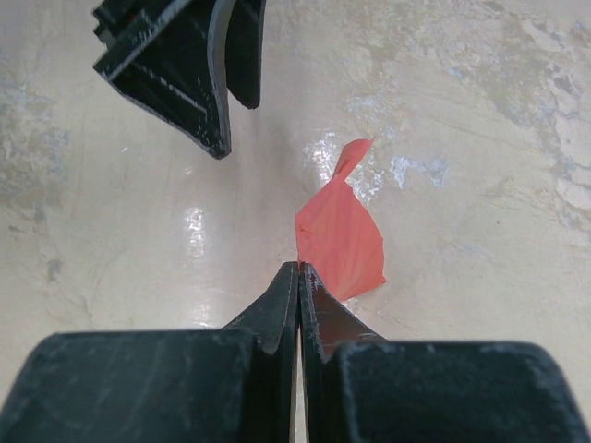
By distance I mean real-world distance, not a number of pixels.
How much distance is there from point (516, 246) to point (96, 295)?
0.402 m

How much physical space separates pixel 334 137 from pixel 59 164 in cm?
28.3

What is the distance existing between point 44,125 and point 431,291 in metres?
0.427

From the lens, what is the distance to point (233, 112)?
377 millimetres

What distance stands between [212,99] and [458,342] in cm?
20.0

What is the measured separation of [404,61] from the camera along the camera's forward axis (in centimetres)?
38.6

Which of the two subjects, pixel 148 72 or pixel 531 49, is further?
pixel 531 49

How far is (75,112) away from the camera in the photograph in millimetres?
380

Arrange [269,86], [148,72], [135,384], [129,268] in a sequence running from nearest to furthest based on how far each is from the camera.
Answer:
[135,384] → [148,72] → [129,268] → [269,86]

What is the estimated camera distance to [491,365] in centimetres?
3.2

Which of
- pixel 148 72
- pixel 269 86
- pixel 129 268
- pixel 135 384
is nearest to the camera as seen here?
pixel 135 384

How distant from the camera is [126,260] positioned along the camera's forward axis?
348 mm

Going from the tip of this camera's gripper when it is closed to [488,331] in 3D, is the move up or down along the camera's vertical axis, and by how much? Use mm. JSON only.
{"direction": "down", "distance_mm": 78}

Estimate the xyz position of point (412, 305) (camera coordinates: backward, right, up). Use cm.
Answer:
(-33.5, 10.1, -7.2)

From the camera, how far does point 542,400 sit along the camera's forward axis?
30 millimetres

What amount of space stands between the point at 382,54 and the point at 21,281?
431 mm

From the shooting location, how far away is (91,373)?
3.1cm

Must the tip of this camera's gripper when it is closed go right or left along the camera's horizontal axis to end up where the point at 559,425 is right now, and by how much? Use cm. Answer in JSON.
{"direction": "right", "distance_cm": 2.2}

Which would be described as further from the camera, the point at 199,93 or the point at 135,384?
the point at 199,93

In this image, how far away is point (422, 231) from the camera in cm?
34.9

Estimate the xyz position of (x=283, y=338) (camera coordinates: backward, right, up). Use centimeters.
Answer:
(-7.5, -0.4, -2.3)

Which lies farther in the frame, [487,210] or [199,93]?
[487,210]

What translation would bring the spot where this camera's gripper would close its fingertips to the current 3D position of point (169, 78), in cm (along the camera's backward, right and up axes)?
(-4.9, -7.2, 9.9)

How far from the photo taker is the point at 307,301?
102 millimetres

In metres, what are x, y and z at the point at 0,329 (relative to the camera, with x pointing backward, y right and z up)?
(-0.336, -0.283, -0.096)

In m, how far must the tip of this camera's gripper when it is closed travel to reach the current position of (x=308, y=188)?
0.217

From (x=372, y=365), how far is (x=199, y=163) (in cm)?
36.0
